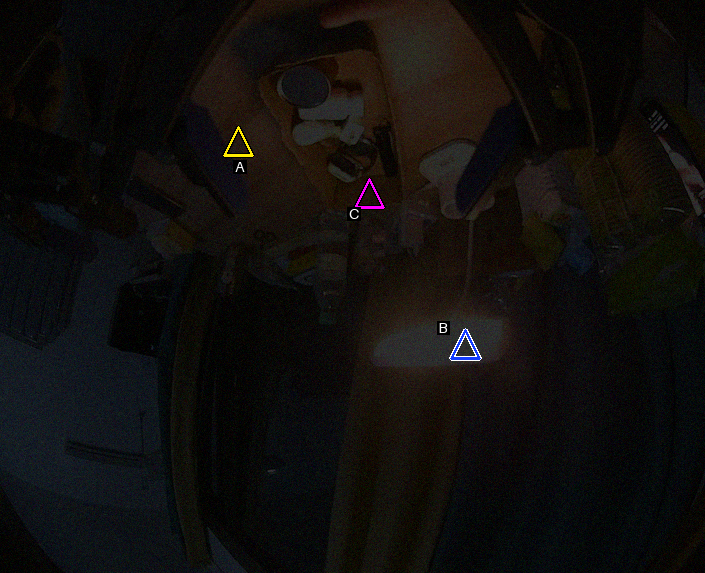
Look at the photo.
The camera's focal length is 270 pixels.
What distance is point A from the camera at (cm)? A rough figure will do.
36 cm.
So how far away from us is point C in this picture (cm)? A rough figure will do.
42 cm.
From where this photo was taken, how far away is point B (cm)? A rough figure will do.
21 cm.
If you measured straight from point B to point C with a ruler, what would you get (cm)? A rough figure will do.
30 cm.
